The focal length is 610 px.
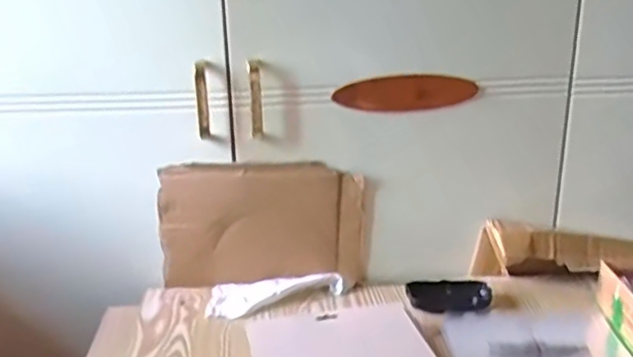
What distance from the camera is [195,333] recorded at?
771 mm

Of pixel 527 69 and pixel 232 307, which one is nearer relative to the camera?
pixel 232 307

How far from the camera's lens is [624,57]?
119.7cm

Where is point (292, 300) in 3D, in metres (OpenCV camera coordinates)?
(-0.033, 0.167, 0.831)

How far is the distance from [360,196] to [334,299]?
148 mm

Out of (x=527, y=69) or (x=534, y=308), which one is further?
(x=527, y=69)

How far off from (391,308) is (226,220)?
255 mm

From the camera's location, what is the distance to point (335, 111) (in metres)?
0.823

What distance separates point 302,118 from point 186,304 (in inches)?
11.86

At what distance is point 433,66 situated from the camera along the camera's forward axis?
101.5 cm

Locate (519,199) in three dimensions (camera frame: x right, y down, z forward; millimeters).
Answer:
(303, 31, 910)

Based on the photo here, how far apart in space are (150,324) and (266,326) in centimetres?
17.6

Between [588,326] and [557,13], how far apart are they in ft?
1.433

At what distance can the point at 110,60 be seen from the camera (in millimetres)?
851

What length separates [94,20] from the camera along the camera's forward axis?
0.830 metres

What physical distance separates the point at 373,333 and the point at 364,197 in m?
0.218

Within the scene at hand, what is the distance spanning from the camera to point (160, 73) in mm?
859

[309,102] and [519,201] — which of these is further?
[519,201]

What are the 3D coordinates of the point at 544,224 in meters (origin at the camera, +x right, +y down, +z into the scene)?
(0.345, 0.069, 0.920)

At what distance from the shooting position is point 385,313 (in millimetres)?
745

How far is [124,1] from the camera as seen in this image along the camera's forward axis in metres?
0.824
